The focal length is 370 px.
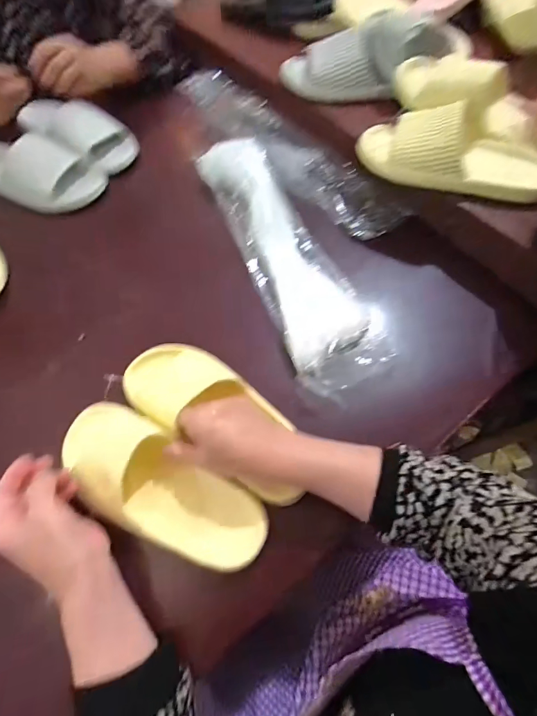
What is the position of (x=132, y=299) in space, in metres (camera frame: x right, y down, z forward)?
(-0.208, -0.090, 0.571)

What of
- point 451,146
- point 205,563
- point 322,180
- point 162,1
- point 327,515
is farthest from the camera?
point 162,1

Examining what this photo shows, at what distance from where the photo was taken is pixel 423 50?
1.958 feet

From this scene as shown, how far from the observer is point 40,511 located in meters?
0.325

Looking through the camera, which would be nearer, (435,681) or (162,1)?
(435,681)

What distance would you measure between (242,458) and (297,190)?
17.77 inches

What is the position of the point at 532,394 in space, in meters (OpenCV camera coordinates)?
(0.767, 0.106, 1.087)

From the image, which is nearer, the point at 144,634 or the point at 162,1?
the point at 144,634

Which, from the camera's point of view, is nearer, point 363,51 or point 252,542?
point 252,542

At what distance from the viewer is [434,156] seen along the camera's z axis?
50.7cm

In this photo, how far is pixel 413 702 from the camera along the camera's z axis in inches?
11.66

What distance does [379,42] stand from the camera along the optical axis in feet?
1.931

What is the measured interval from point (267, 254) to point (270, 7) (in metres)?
0.604

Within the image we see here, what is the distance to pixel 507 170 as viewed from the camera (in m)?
0.544

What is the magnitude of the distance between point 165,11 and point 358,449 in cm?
98.0

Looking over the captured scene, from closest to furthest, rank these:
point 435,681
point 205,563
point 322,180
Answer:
1. point 435,681
2. point 205,563
3. point 322,180

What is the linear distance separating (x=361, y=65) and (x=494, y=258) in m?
0.392

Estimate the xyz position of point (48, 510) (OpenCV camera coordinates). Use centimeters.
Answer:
(-19.5, 13.5, 33.1)

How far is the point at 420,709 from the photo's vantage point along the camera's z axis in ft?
0.958

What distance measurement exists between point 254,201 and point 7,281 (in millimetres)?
400

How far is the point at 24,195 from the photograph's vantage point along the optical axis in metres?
0.622

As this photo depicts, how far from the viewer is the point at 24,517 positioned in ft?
1.044

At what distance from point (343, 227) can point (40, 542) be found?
0.548m
